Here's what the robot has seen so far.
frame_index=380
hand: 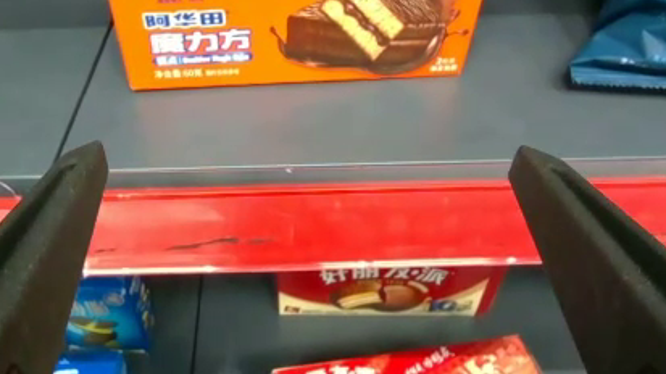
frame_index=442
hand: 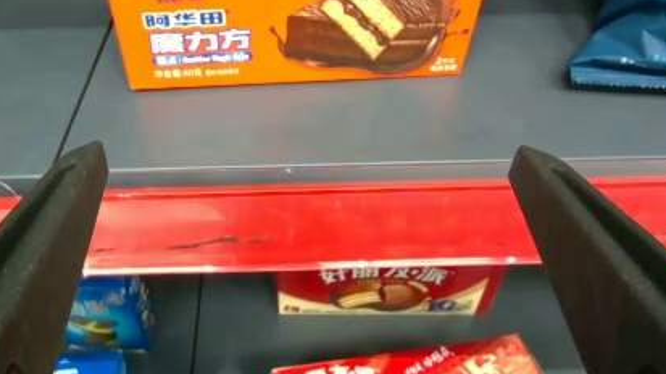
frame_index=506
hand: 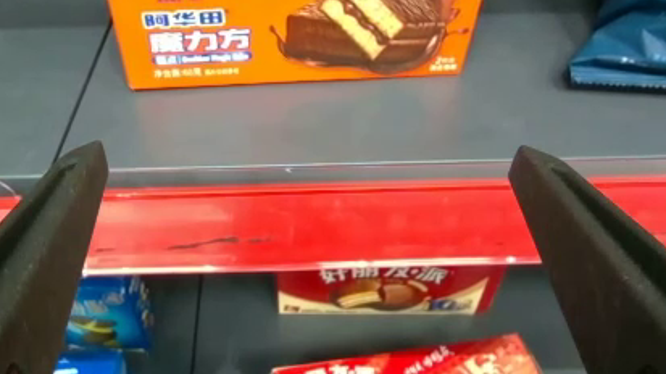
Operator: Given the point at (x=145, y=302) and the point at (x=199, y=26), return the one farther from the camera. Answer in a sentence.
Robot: That would be the point at (x=145, y=302).
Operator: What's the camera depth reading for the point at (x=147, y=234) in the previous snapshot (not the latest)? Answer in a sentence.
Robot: I'd estimate 23.7 cm.
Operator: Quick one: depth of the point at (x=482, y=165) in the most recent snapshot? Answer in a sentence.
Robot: The camera is 24.5 cm from the point at (x=482, y=165) in the most recent snapshot.
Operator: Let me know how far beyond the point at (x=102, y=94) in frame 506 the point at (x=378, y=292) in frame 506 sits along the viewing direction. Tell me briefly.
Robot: By about 36.5 cm.
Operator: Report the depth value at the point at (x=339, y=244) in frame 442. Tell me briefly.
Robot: Approximately 25.0 cm.
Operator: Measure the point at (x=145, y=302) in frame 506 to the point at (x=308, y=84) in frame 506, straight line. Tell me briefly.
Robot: 41.3 cm
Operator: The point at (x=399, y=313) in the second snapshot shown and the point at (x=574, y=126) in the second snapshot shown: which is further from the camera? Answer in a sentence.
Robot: The point at (x=399, y=313) in the second snapshot shown is further.
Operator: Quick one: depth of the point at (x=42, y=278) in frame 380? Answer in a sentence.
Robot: That's 8.3 cm.
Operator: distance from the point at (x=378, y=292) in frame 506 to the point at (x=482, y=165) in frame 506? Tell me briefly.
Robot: Estimated: 41.0 cm.
